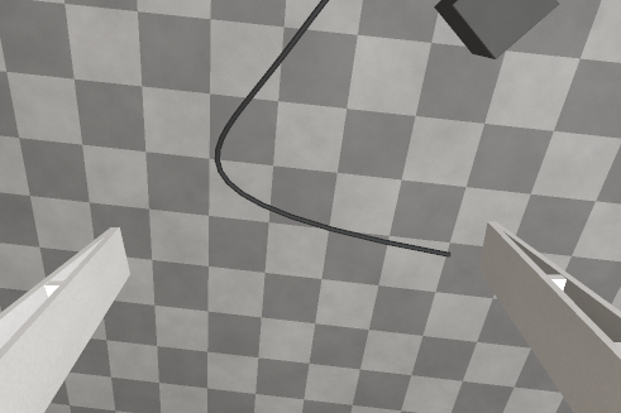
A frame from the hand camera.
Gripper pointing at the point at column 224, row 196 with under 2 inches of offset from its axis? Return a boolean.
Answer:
false
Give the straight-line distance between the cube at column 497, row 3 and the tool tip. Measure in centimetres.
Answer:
21.3 centimetres
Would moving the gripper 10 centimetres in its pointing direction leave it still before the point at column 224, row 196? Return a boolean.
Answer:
true
